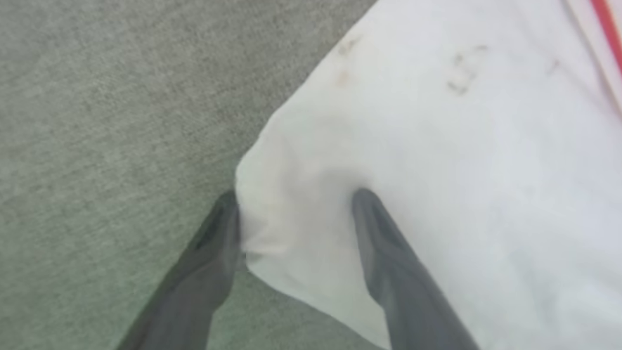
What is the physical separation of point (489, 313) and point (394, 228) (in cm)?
5.2

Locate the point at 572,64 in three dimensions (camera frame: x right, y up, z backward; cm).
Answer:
(7.8, 3.3, -10.0)

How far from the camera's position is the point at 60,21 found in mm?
86

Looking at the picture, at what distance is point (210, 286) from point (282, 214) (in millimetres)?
28

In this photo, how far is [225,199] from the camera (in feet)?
0.303

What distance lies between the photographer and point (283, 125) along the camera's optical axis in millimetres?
93

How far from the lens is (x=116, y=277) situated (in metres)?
0.095

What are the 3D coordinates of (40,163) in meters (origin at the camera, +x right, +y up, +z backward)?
(-0.072, 0.003, -0.089)

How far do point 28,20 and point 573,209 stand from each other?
0.538ft

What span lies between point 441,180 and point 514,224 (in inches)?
1.07

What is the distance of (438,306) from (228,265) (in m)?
0.048

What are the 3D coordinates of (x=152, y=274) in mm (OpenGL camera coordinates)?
(-44, -28, -95)

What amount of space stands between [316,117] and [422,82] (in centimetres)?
3.2

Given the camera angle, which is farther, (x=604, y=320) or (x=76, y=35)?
(x=604, y=320)

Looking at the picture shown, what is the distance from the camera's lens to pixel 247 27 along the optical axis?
90mm

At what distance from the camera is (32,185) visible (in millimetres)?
90

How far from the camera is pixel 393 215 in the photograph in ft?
0.330

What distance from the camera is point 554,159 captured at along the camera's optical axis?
10.3 centimetres

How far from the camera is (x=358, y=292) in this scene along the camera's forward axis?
0.101 meters
